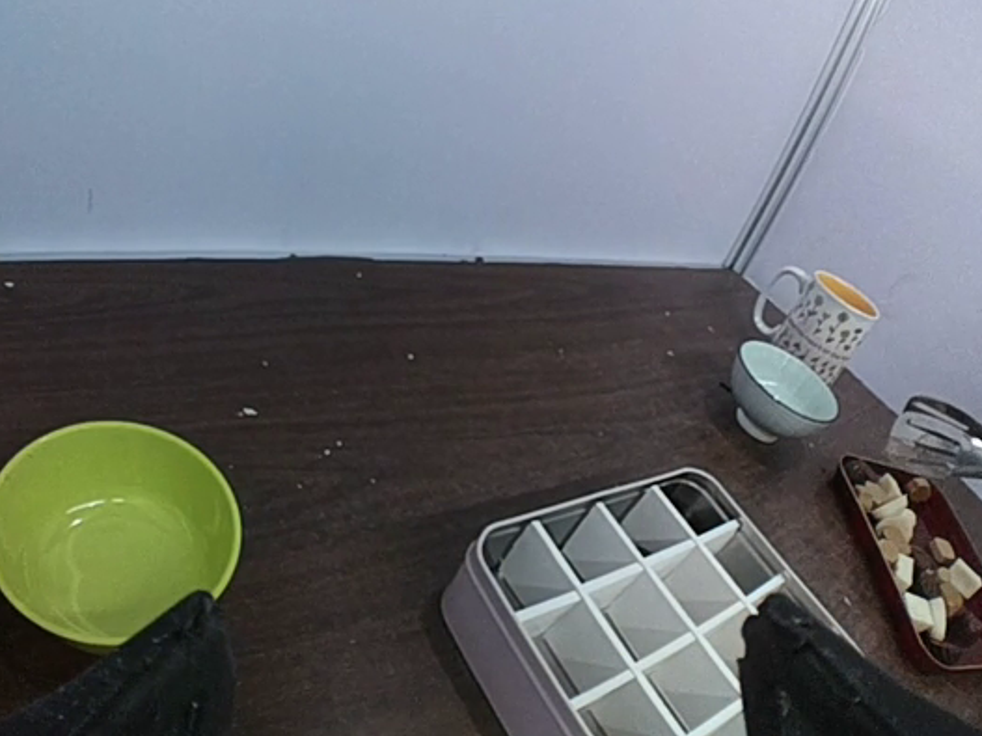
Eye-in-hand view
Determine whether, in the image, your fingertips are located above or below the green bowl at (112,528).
below
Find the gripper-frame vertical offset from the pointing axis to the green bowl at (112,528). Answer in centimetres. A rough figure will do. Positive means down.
11
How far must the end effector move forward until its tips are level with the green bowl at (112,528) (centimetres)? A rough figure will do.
12
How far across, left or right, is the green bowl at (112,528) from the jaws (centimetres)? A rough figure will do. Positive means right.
-18
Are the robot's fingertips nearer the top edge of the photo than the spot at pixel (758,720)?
yes
